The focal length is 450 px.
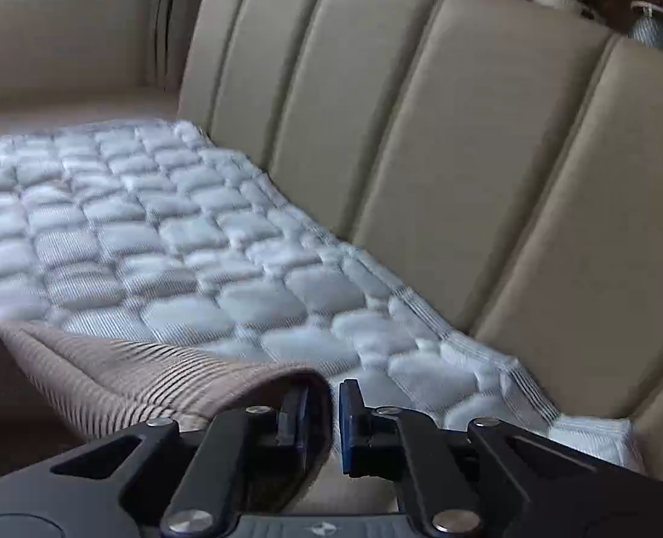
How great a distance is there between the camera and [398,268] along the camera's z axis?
49.5cm

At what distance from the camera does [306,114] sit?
566 mm

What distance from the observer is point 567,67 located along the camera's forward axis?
32.6cm

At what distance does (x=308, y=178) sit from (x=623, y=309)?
15.98 inches

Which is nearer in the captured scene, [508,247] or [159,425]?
[159,425]

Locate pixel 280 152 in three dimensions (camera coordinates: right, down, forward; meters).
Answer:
(-0.071, -0.163, 0.613)

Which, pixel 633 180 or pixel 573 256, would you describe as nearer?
pixel 633 180

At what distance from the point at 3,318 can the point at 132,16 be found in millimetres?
1406

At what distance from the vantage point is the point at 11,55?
1088 millimetres

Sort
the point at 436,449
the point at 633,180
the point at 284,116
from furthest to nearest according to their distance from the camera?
the point at 284,116
the point at 633,180
the point at 436,449

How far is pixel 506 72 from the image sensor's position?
0.368m

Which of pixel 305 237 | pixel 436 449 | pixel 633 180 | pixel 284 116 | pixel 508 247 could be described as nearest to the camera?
pixel 436 449

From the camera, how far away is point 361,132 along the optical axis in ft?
1.655

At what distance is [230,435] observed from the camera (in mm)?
82

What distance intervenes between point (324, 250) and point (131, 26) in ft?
4.403

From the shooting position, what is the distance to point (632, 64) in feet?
0.944

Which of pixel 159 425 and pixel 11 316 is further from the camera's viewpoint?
pixel 11 316

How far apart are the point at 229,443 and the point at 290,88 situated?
0.579m

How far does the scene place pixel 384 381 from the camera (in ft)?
1.161

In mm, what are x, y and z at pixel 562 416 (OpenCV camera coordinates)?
(214, 134, 361)

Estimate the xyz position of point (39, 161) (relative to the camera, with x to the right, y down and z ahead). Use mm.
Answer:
(-412, -156, 529)

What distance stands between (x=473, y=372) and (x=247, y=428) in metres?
0.329

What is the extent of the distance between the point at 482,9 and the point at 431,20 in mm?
60
